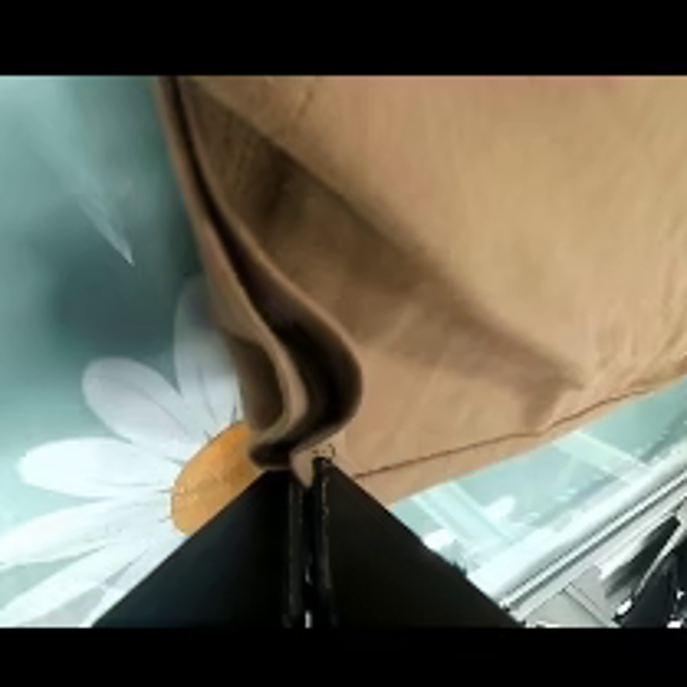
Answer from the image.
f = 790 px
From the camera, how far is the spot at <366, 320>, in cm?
18.2 cm
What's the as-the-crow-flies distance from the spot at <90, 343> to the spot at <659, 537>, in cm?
61.0 cm
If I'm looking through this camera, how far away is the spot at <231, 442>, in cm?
18.1 cm
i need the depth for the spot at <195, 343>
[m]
0.156 m
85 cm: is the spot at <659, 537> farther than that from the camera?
nope
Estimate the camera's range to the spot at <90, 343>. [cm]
13.8 cm
